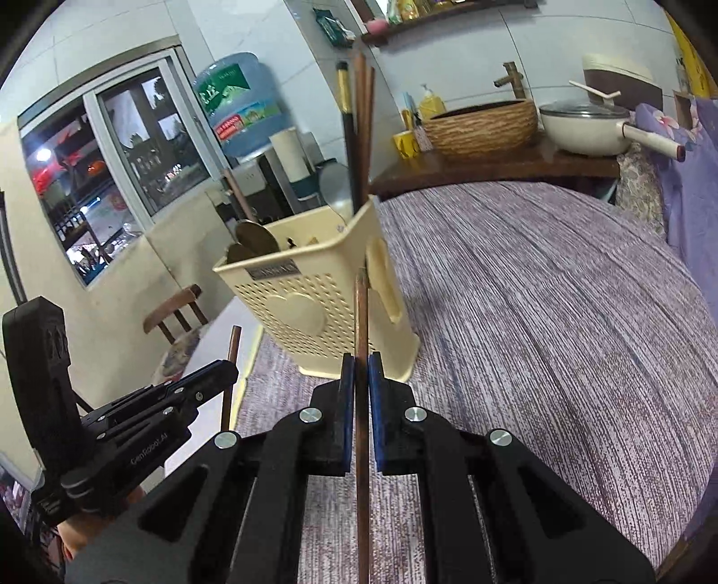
**Report the depth value at pixel (256,265). Measure in inches. Answer in a sentence.**
The picture puts pixel (256,265) at a depth of 7.6 inches.

**Find the purple striped cloth and give the pixel.**
(538,292)

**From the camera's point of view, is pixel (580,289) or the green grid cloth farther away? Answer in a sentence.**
This image doesn't seem to have a green grid cloth in it.

**Find the depth of the woven basket. Measure in inches. Answer in a sentence.**
From the look of it, the woven basket is 22.2 inches from the camera.

**What's the z-distance of pixel (263,244) from the camera? Measure in inches. Answer in a sentence.**
Measured from the camera, pixel (263,244) is 9.3 inches away.

